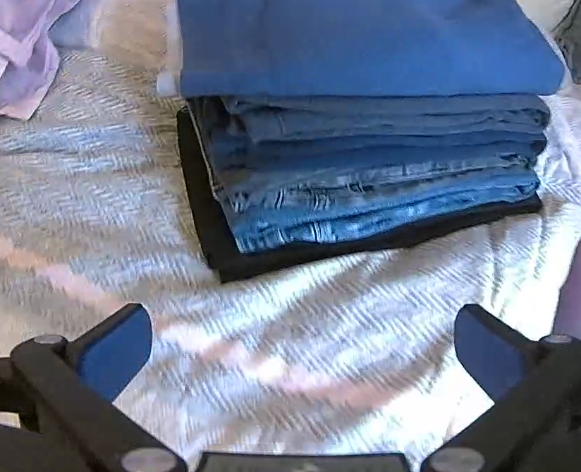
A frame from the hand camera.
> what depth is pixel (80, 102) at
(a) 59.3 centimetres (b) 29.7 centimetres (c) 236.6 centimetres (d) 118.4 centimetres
a
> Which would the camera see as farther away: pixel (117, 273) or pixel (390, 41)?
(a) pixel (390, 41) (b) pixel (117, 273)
b
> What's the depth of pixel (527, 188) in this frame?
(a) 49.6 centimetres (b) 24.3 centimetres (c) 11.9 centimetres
a
